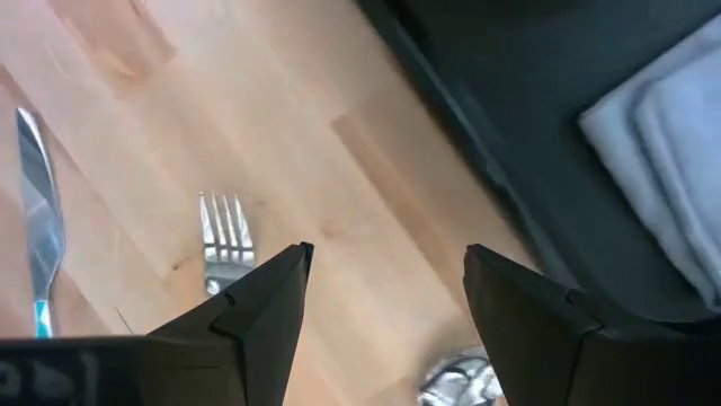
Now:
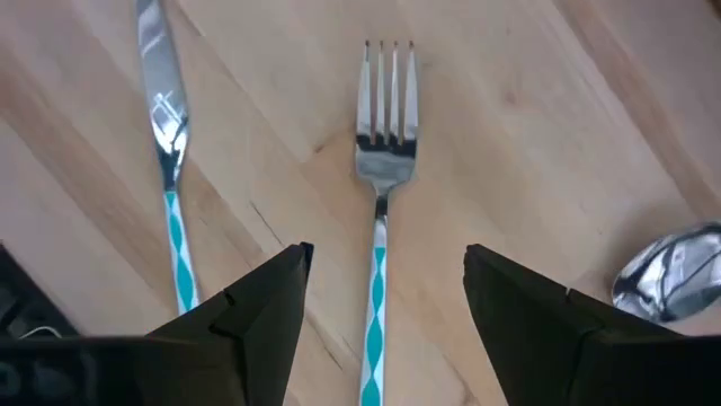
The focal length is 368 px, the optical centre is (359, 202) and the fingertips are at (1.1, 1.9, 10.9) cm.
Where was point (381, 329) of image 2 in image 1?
out of view
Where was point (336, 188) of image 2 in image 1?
[189, 300]
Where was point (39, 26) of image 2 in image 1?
out of view
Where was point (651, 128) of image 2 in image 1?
[437, 262]
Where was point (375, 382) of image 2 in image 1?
out of view
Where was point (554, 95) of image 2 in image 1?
[362, 231]
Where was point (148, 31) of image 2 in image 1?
[28, 154]
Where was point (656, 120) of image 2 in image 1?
[440, 256]
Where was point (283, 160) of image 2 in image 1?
[146, 276]
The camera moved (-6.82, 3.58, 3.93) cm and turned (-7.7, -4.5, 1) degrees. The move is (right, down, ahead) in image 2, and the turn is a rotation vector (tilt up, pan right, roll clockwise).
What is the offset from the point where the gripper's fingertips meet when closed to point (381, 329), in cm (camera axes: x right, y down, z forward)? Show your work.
Same point in image 1: out of view, so can't triangulate
Depth by eye ≈ 19.1 cm
Right of the camera = (x − centre x) × depth ÷ focal length = (381 − 359) × 19.1 ÷ 368 = 1.1 cm
Down from the camera = (y − centre y) × depth ÷ focal length = (329 − 202) × 19.1 ÷ 368 = 6.6 cm
Offset = (right, down, depth) − fingertips = (1.1, 6.6, 19.1) − (1.1, 1.9, 10.9) = (0.0, 4.7, 8.2) cm
Between the fingers? no
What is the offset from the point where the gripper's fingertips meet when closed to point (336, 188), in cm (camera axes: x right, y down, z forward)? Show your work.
Same point in image 1: (189, 300)
Lens distortion: small
Corrected for the turn = (189, 300) rotated by (7.7, 4.5, -1) degrees = (228, 249)
Parallax in x = 228 − 336 = -108 px
Pixels from centre = 228 − 359 = -131 px
Depth = (focal length × move right − pixels from centre × move ahead) ÷ parallax = (368 × (-6.82) − (-131) × 3.93) ÷ (-108) = (-2509.76 − (-514.83)) ÷ (-108) = -1994.93 ÷ (-108) = 18.5 cm
Right of the camera = (x − centre x) × depth ÷ focal length = (336 − 359) × 18.5 ÷ 368 = -1.2 cm
Down from the camera = (y − centre y) × depth ÷ focal length = (188 − 202) × 18.5 ÷ 368 = -0.7 cm
Offset = (right, down, depth) − fingertips = (-1.2, -0.7, 18.5) − (1.1, 1.9, 10.9) = (-2.3, -2.6, 7.6) cm
Between the fingers? no
